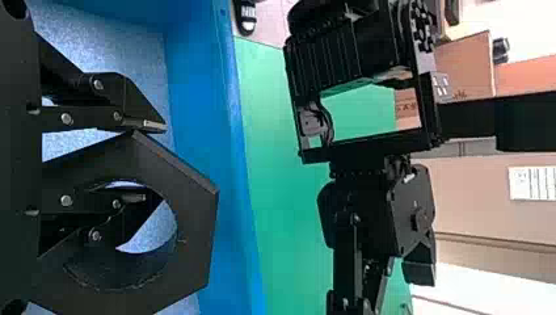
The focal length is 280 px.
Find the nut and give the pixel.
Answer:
(192, 219)

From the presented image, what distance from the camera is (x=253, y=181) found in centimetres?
43.6

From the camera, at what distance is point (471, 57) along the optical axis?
208.2 centimetres

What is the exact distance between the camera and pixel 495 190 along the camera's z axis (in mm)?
1918

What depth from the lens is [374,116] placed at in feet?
2.56

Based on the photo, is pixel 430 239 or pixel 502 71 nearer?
pixel 430 239

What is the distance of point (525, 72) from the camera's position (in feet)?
6.49

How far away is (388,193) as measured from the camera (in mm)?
168

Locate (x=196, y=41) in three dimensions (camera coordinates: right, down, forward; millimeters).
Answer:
(-86, -122, 290)

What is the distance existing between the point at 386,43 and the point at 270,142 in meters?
0.32

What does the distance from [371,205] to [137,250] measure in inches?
9.52

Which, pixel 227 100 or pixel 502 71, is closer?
pixel 227 100

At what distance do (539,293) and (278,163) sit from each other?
2011mm

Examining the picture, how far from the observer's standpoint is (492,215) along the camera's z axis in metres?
1.93

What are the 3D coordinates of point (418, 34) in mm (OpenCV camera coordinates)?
(80, -72, 161)

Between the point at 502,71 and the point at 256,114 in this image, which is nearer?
the point at 256,114

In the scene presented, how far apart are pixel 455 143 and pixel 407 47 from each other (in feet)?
7.56

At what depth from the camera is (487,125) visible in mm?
142
